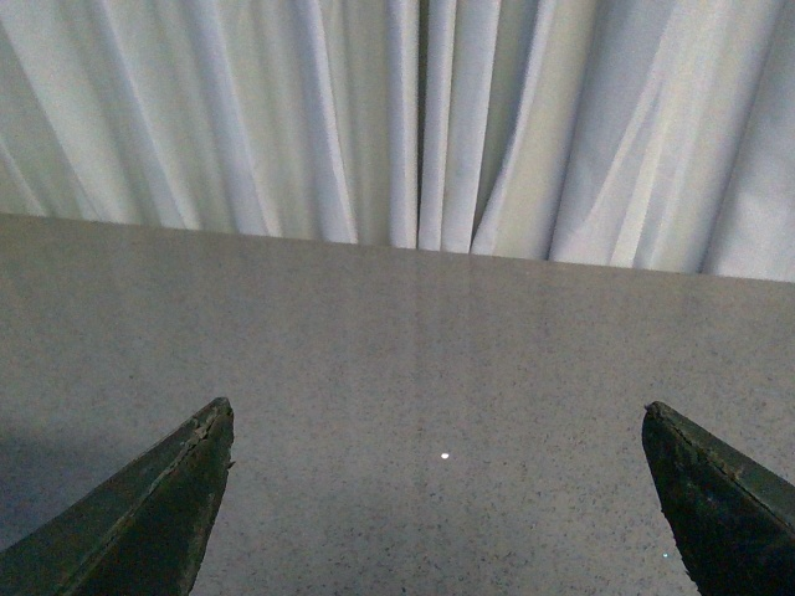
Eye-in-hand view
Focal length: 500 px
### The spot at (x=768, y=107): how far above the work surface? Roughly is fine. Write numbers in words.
Twenty centimetres

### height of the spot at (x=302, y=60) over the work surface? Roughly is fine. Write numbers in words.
Twenty-four centimetres

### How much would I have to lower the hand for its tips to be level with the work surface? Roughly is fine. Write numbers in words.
Twenty-three centimetres

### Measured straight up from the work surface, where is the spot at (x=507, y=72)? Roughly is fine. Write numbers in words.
Twenty-three centimetres

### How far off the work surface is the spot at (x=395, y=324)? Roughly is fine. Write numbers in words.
Zero centimetres

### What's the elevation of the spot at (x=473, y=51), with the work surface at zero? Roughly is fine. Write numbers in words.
Twenty-five centimetres

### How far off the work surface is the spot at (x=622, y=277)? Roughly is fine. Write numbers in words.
Zero centimetres

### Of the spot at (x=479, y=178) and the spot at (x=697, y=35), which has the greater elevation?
The spot at (x=697, y=35)

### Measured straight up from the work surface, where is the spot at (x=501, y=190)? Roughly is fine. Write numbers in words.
Ten centimetres

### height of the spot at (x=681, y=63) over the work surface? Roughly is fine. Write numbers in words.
Twenty-four centimetres

